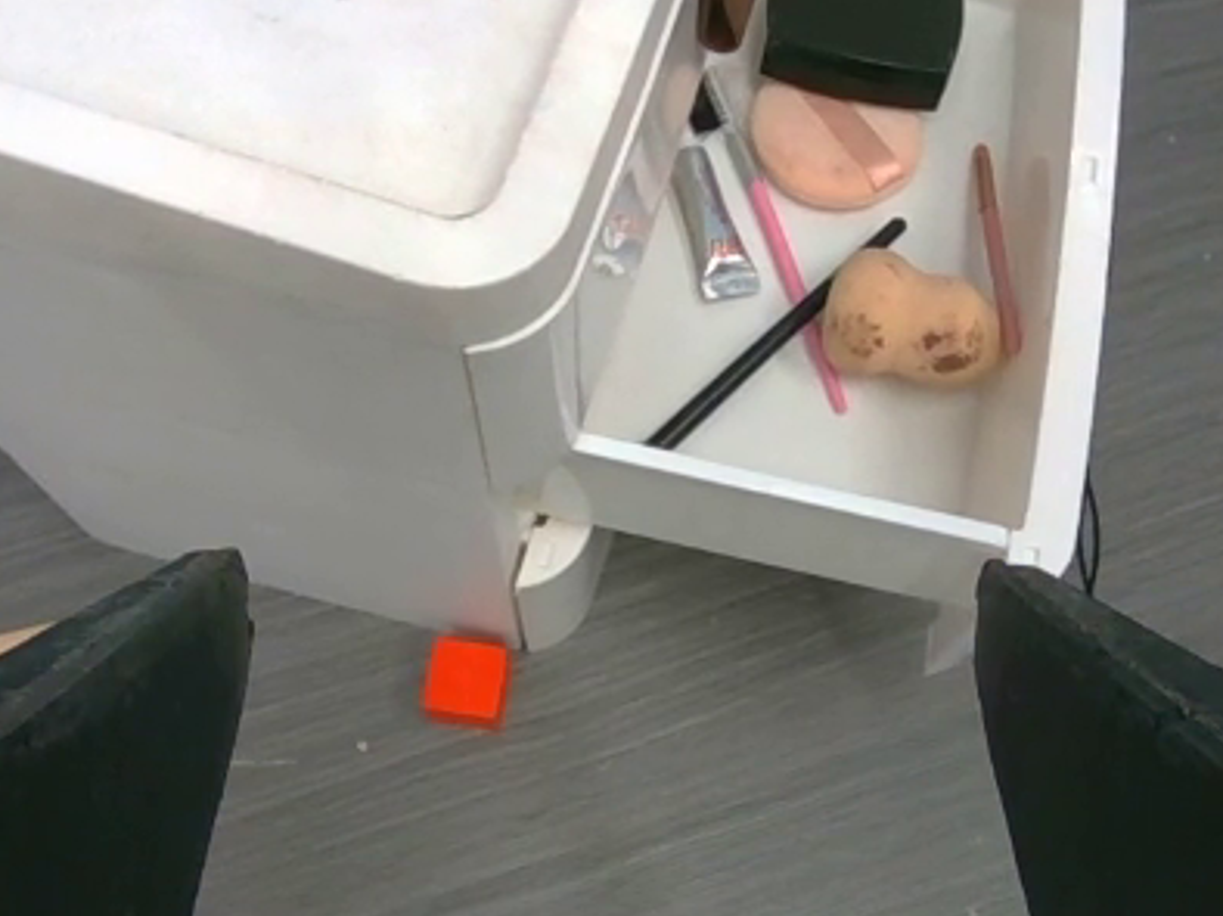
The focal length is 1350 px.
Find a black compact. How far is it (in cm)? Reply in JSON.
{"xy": [867, 17], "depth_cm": 44.9}
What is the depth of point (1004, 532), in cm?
33.5
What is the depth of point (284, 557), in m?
0.44
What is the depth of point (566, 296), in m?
0.27
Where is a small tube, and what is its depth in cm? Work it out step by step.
Location: (712, 228)
Edge pixels: (696, 148), (731, 299)
Size in pixels = √((731 − 696)² + (299 − 148)²) = 155 px
Real size ≈ 5.3 cm
Distance = focal length × real size ÷ size in pixels = 1350 × 5.3 ÷ 155 = 46.2 cm
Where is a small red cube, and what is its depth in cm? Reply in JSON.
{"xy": [467, 675], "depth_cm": 44.3}
